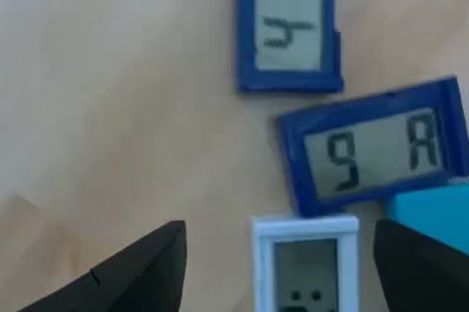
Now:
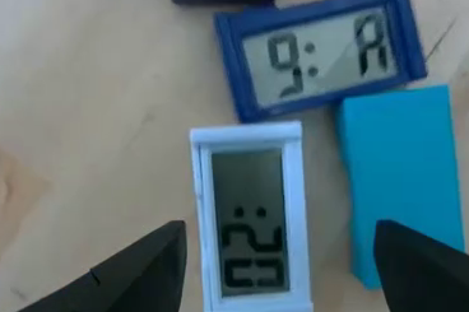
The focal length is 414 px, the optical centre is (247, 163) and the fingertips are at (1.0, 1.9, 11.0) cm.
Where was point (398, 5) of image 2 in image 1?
[449, 108]
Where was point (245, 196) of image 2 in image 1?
[302, 281]
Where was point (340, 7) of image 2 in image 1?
[395, 108]
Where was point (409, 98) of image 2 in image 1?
[456, 193]
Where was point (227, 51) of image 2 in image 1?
[289, 148]
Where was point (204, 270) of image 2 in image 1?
out of view
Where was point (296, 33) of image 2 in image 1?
[354, 132]
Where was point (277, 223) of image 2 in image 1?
[330, 306]
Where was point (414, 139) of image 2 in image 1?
[460, 230]
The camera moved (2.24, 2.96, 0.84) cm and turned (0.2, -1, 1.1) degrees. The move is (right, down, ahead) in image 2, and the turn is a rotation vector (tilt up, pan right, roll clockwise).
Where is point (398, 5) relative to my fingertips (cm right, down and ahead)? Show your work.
In image 1: (449, 108)
Lens distortion: small
With the camera's turn undone = (449, 108) rotated by (-0.2, 1, -1.1) degrees = (457, 105)
Disparity in y = 105 − 5 = 100 px
Pixels from centre = 105 − 163 = -58 px
Depth = (focal length × move down − pixels from centre × move ahead) ÷ disparity = (414 × 2.96 − (-58) × 0.84) ÷ 100 = (1225.44 − (-48.72)) ÷ 100 = 1274.16 ÷ 100 = 12.7 cm
Right of the camera = (x − centre x) × depth ÷ focal length = (398 − 247) × 12.7 ÷ 414 = 4.6 cm
Down from the camera = (y − centre y) × depth ÷ focal length = (5 − 163) × 12.7 ÷ 414 = -4.8 cm
Offset = (right, down, depth) − fingertips = (4.6, -4.8, 12.7) − (1.0, 1.9, 11.0) = (3.6, -6.7, 1.7) cm
Between the fingers? no
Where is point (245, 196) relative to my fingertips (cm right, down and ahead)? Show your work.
In image 1: (302, 281)
Lens distortion: small
With the camera's turn undone = (302, 281) rotated by (-0.2, 1, -1.1) degrees = (312, 282)
Disparity in y = 282 − 196 = 86 px
Pixels from centre = 282 − 163 = 119 px
Depth = (focal length × move down − pixels from centre × move ahead) ÷ disparity = (414 × 2.96 − 119 × 0.84) ÷ 86 = (1225.44 − 99.96) ÷ 86 = 1125.48 ÷ 86 = 13.1 cm
Right of the camera = (x − centre x) × depth ÷ focal length = (245 − 247) × 13.1 ÷ 414 = -0.1 cm
Down from the camera = (y − centre y) × depth ÷ focal length = (196 − 163) × 13.1 ÷ 414 = 1.0 cm
Offset = (right, down, depth) − fingertips = (-0.1, 1.0, 13.1) − (1.0, 1.9, 11.0) = (-1.1, -0.9, 2.1) cm
Between the fingers? no
